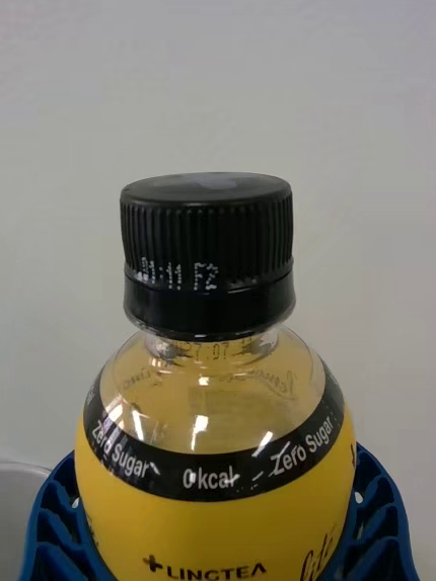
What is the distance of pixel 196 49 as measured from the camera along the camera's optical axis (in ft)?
0.598

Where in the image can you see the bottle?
(215, 451)

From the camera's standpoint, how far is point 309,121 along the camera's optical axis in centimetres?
18.5

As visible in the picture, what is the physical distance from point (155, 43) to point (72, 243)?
0.109 m

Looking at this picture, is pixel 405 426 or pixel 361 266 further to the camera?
pixel 405 426

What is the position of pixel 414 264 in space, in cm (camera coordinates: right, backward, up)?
(9.7, -19.7, 1.3)

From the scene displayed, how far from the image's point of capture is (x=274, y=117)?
18.6cm

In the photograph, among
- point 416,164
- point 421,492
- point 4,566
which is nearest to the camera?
point 416,164

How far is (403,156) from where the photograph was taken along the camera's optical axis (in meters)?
0.183

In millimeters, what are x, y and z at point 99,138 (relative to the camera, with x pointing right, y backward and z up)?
(-59, -200, 76)

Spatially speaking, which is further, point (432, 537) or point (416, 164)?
point (432, 537)

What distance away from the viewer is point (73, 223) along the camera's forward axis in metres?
0.219

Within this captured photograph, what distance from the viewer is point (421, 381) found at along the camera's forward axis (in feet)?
0.711

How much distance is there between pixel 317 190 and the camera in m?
0.193

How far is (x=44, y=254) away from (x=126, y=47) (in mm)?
117

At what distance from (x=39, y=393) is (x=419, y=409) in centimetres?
24.3

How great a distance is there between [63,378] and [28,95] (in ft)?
0.552

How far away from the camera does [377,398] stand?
22.4cm
